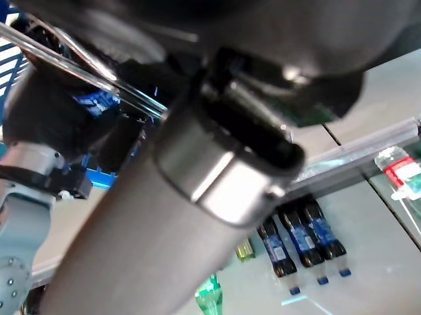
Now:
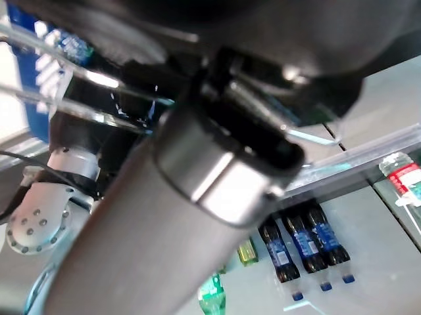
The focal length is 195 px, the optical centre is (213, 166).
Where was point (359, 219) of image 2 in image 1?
[355, 213]
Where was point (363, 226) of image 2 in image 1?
[359, 220]
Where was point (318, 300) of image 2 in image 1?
[315, 294]
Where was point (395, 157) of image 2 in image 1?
[391, 152]
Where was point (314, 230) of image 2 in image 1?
[311, 225]
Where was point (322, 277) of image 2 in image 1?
[319, 271]
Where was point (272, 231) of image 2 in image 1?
[268, 227]
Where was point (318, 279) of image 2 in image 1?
[315, 273]
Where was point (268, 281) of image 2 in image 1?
[265, 276]
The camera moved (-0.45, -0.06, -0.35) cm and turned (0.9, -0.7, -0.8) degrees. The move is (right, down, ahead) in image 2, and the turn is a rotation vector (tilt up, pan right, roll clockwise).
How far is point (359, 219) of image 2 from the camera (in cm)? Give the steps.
Same point in image 1: (355, 213)
Lens distortion: small
Without the rotation = (355, 213) rotated by (-0.9, 0.7, 0.8) degrees = (359, 219)
Shift in x = 359 − 359 = 0 px, too small to triangulate
Depth ≈ 59.2 cm
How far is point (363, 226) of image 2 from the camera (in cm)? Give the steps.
Same point in image 1: (359, 220)
Lens distortion: small
Without the rotation = (359, 220) rotated by (-0.9, 0.7, 0.8) degrees = (363, 226)
Shift in x = 363 − 363 = 0 px, too small to triangulate
Depth ≈ 58.2 cm
